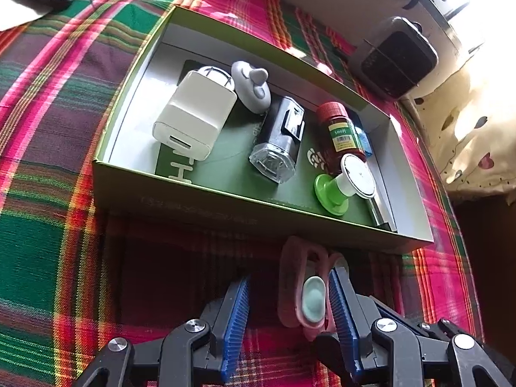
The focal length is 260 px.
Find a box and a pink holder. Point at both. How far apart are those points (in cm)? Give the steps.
Box: at (247, 216), depth ≈ 11.6 cm
Pink holder: at (305, 293), depth ≈ 12.3 cm
Gap in the image plane ≈ 4.6 cm
Depth gap = 12.3 − 11.6 = 0.7 cm
Total distance = √(gap in the image plane² + depth gap²) = √(4.6² + 0.7²) = 4.7 cm
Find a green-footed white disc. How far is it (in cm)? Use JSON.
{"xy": [345, 185], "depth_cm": 17.0}
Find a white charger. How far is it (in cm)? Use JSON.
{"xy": [195, 117], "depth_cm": 12.2}
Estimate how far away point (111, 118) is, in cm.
8.1
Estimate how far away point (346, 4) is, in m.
0.413
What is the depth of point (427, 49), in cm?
32.3
